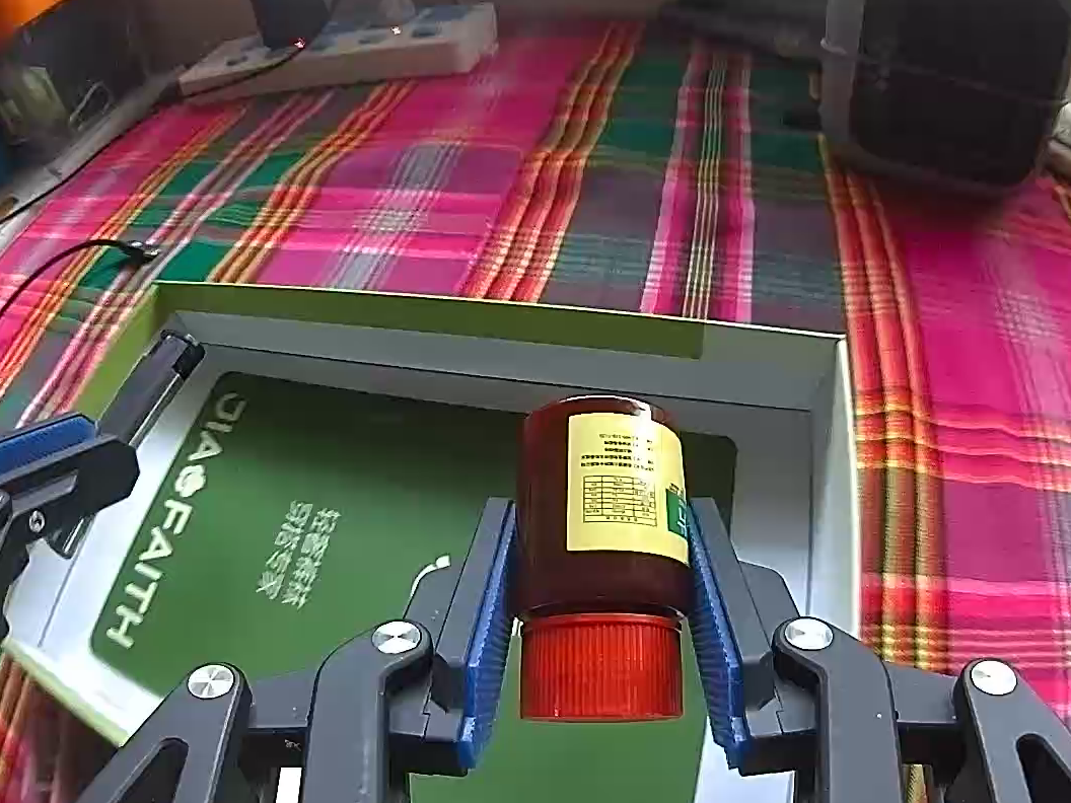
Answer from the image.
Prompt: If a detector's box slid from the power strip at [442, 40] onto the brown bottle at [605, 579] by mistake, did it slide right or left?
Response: right

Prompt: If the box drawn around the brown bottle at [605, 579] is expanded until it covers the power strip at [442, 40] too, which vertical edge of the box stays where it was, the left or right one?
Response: right

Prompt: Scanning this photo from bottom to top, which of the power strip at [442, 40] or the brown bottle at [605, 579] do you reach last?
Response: the power strip

